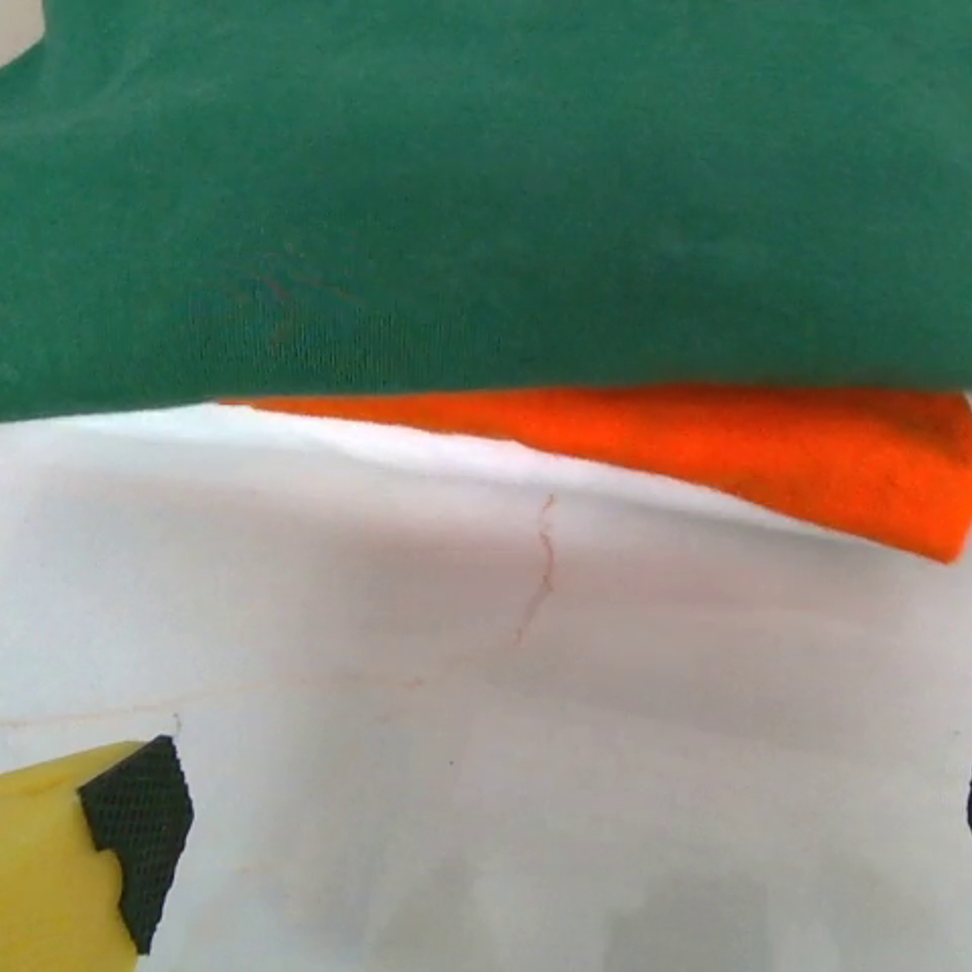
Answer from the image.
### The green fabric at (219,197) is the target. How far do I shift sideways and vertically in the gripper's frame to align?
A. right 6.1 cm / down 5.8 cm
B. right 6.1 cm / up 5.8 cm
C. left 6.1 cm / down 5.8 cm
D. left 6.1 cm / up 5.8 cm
D

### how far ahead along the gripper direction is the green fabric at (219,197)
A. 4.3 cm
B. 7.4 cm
B

